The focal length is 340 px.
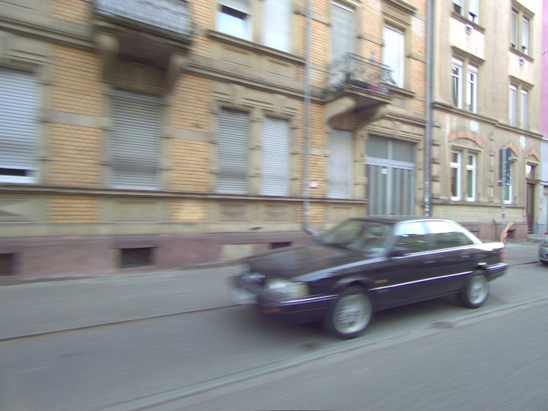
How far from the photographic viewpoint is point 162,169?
7.58 meters

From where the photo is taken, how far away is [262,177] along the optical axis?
8954 mm

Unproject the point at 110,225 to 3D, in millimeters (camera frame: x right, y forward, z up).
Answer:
(-3272, 7011, -379)

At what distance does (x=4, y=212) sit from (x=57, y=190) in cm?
85

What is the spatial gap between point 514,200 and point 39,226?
58.0 feet

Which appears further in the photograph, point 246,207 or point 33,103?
point 246,207

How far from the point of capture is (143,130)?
7.54 metres

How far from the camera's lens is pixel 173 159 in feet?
25.0

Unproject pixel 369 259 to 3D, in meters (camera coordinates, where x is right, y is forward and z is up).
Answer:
(1.20, 4.14, -0.64)

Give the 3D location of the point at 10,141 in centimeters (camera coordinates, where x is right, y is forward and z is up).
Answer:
(-476, 648, 112)

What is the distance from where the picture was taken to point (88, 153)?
6.90 metres

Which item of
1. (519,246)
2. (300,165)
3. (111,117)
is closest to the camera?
(111,117)

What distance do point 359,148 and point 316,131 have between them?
170 centimetres

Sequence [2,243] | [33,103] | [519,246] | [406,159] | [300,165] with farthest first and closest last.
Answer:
[519,246] > [406,159] > [300,165] > [33,103] > [2,243]

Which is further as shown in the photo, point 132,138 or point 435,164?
point 435,164

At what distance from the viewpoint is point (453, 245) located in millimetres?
5000

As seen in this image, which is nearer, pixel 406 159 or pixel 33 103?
pixel 33 103

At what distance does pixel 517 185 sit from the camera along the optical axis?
15.2 m

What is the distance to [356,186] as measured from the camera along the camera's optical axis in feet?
33.6

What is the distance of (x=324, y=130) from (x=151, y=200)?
16.6ft

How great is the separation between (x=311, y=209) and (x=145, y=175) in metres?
4.37

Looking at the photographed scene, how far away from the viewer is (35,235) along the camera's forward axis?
6.36 m

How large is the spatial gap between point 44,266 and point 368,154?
8783 millimetres
